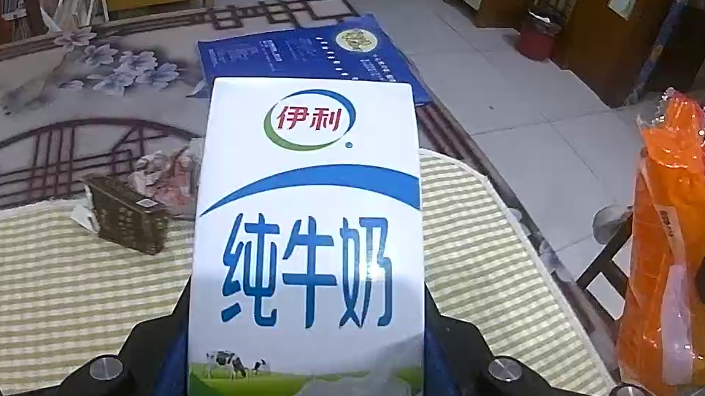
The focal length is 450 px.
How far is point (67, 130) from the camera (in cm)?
45.2
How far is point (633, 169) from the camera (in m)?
1.71
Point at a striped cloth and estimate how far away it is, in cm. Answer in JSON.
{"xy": [12, 299], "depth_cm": 30.4}
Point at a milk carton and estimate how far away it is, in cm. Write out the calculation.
Location: (307, 256)
Endpoints: (190, 304), (422, 308)
Size in pixels = sqrt((422 - 190)**2 + (308 - 304)**2) = 232 px
Physical size ~ 5.0 cm
Depth = focal length * physical size / size in pixels = 450 * 5.0 / 232 = 9.7 cm
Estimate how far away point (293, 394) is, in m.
0.09
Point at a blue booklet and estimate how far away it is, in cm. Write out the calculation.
Location: (352, 49)
Endpoints: (198, 43), (406, 61)
Size in pixels = sqrt((406 - 198)**2 + (61 - 43)**2) = 209 px
Physical size ~ 27.9 cm
Depth = focal length * physical size / size in pixels = 450 * 27.9 / 209 = 60.1 cm
